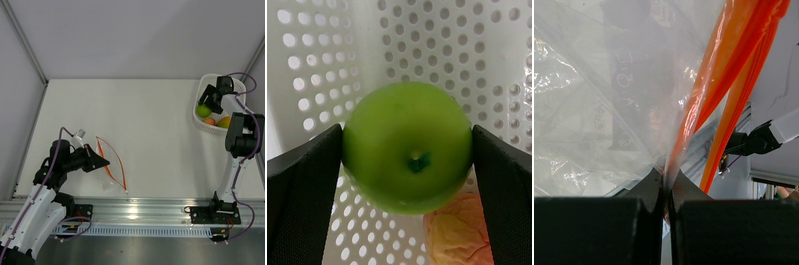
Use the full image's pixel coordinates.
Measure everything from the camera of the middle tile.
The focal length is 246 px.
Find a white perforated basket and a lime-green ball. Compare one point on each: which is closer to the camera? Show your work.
White perforated basket: at (530, 38), depth ~ 15.3 cm
Lime-green ball: at (408, 149), depth ~ 11.4 cm
Depths: 11.4 < 15.3
Answer: lime-green ball
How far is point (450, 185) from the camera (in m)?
0.120
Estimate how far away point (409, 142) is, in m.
0.114
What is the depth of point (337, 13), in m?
0.166
